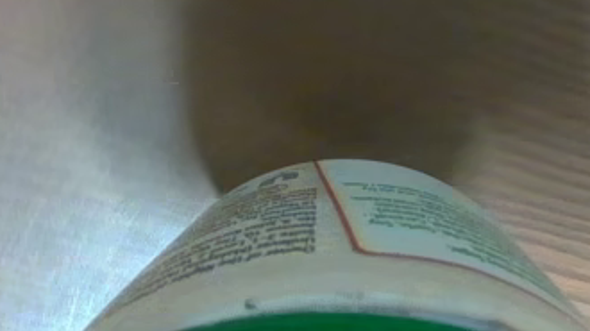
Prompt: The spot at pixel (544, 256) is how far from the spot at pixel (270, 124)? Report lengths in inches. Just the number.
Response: 3

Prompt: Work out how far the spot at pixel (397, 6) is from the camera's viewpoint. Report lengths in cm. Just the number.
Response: 13

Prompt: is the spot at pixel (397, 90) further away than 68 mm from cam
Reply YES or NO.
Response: YES

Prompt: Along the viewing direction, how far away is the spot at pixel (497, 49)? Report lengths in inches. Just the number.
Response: 5

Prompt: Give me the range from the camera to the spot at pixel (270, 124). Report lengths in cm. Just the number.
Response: 14

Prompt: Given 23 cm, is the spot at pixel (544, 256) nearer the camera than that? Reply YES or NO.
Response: YES

